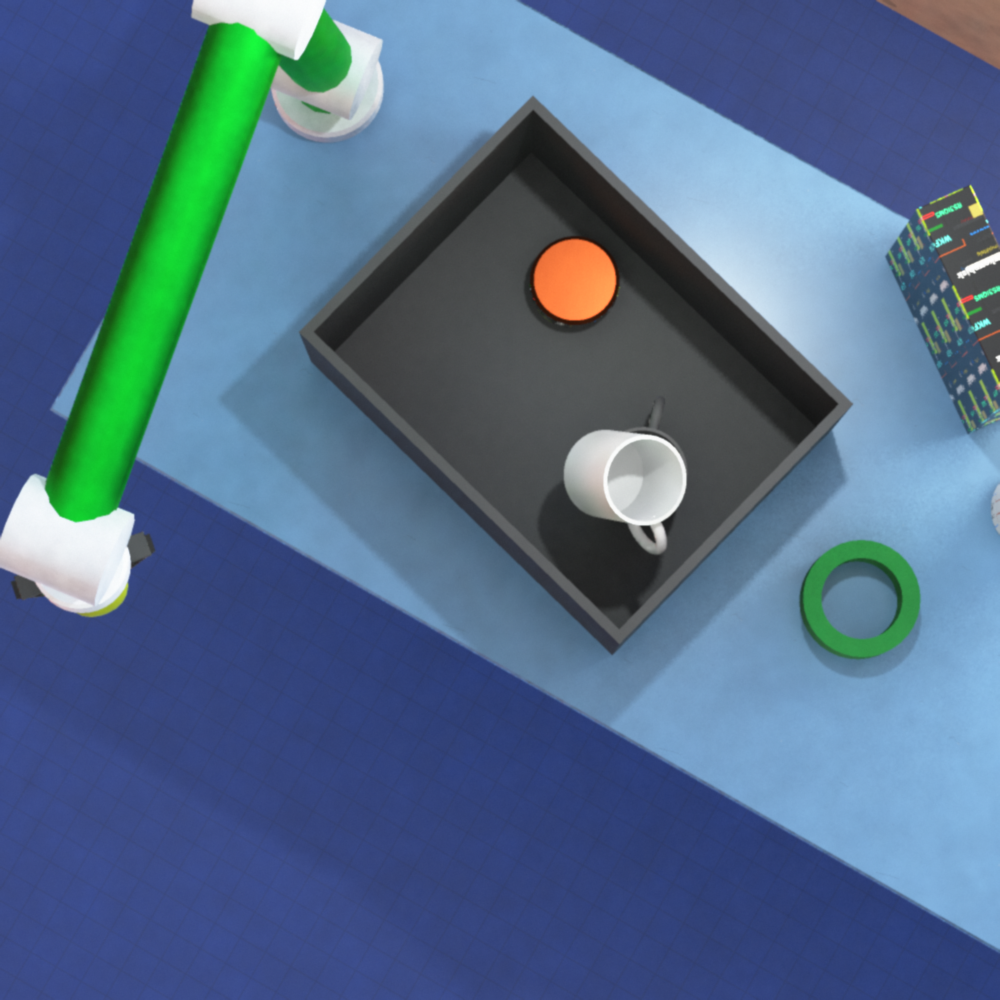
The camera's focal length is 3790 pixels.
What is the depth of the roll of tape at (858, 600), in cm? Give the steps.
True size: about 11.3 cm
Edge pixels: (817, 642), (902, 557)
Size in the image = sqrt((902 - 817)^2 + (642 - 557)^2) = 120 px
Depth = focal length * true size / size in the image = 3790 * 11.3 / 120 = 356.9 cm
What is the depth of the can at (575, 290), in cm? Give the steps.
True size: about 8.7 cm
Edge pixels: (575, 236), (575, 328)
Size in the image = 328 - 236 = 92 px
Depth = focal length * true size / size in the image = 3790 * 8.7 / 92 = 358.4 cm
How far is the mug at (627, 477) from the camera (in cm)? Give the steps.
True size: about 11.2 cm
Edge pixels: (574, 445), (675, 507)
Size in the image = sqrt((675 - 574)^2 + (507 - 445)^2) = 119 px
Depth = focal length * true size / size in the image = 3790 * 11.2 / 119 = 356.7 cm
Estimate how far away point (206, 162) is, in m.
2.98
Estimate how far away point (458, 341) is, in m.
3.61
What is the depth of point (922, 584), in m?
3.60
